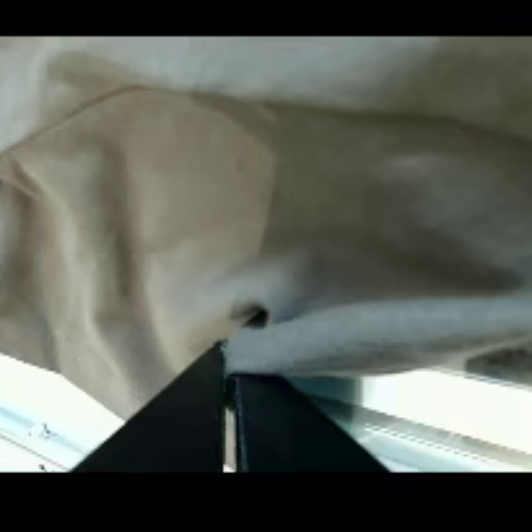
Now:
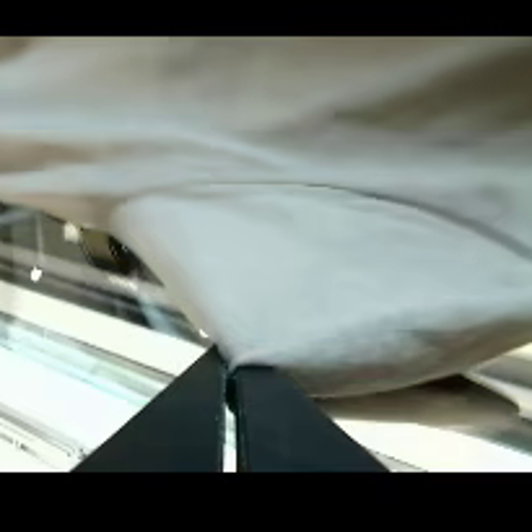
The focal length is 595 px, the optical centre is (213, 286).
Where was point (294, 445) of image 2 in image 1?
on the gripper
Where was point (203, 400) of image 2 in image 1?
on the gripper
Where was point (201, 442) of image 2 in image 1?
on the gripper
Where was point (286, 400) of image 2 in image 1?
on the gripper
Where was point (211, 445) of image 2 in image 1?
on the gripper
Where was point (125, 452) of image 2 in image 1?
on the gripper
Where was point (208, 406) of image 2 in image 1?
on the gripper
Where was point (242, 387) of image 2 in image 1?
on the gripper
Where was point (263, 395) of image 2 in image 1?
on the gripper
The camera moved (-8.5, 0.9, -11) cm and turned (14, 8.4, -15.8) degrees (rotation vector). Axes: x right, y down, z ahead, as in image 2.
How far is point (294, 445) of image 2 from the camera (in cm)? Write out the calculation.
Same point in image 1: it moves with the camera, so can't triangulate
Depth: about 10.7 cm
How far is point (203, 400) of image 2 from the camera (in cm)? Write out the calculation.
Same point in image 1: it moves with the camera, so can't triangulate
Depth: about 12.6 cm
